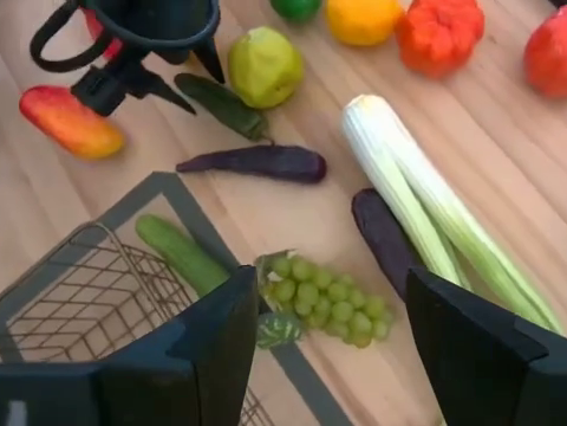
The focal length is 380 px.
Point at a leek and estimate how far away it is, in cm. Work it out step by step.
Position in the image: (380, 140)
Edge pixels: (419, 246), (466, 208)
Size in pixels = √((466 - 419)² + (246 - 208)²) = 60 px
True size ≈ 5.4 cm
Distance from the camera = focal length · true size / size in pixels = 380 · 5.4 / 60 = 34.2 cm
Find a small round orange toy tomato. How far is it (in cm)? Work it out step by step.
Position in the image: (441, 24)
Edge pixels: (397, 39), (480, 39)
Size in pixels = 480 - 397 = 83 px
True size ≈ 7.4 cm
Distance from the camera = focal length · true size / size in pixels = 380 · 7.4 / 83 = 33.9 cm
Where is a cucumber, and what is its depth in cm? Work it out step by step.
Position in the image: (191, 264)
Edge pixels: (167, 263), (192, 239)
Size in pixels = √((192 - 167)² + (263 - 239)²) = 35 px
True size ≈ 3.4 cm
Distance from the camera = focal length · true size / size in pixels = 380 · 3.4 / 35 = 36.9 cm
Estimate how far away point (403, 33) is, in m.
0.362
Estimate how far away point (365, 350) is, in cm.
36.4
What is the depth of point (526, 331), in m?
0.068
